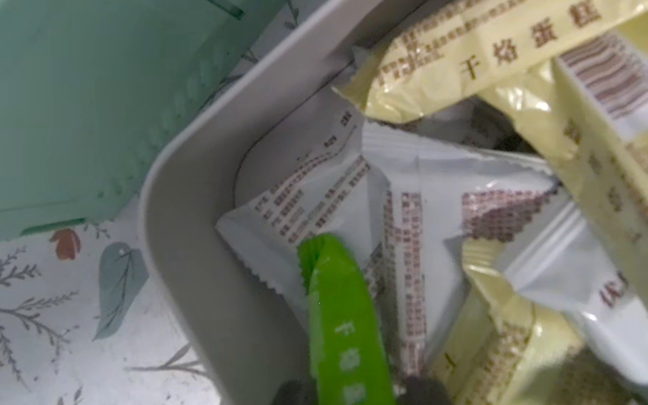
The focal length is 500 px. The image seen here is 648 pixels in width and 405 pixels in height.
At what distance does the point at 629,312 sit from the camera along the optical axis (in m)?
0.102

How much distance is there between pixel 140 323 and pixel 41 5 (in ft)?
0.389

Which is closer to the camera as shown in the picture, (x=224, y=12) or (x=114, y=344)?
(x=224, y=12)

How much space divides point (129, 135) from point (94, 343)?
0.079 metres

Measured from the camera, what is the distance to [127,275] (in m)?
0.184

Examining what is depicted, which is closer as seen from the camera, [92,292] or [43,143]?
[43,143]

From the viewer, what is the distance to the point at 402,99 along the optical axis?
111 millimetres

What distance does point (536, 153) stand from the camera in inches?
4.58

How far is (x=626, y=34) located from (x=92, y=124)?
0.415ft

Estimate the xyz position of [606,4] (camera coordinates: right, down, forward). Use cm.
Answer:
(5.5, -3.6, 8.8)

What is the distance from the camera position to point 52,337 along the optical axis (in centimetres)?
19.3

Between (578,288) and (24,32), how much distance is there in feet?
0.390

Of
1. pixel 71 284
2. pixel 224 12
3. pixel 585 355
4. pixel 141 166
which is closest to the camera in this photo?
pixel 585 355

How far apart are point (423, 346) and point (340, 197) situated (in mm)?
42

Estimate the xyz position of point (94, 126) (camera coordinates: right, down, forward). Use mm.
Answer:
(-59, -19, 132)

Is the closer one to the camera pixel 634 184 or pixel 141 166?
pixel 634 184

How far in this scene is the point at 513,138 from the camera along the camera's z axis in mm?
121

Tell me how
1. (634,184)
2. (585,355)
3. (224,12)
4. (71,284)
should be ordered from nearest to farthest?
(634,184)
(585,355)
(224,12)
(71,284)

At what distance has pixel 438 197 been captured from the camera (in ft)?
0.399

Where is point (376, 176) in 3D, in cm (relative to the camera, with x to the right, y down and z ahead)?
(1.4, -0.7, 13.0)

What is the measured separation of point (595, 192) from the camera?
0.331 feet

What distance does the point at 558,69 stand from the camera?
0.099 m

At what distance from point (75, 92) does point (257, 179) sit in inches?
2.53
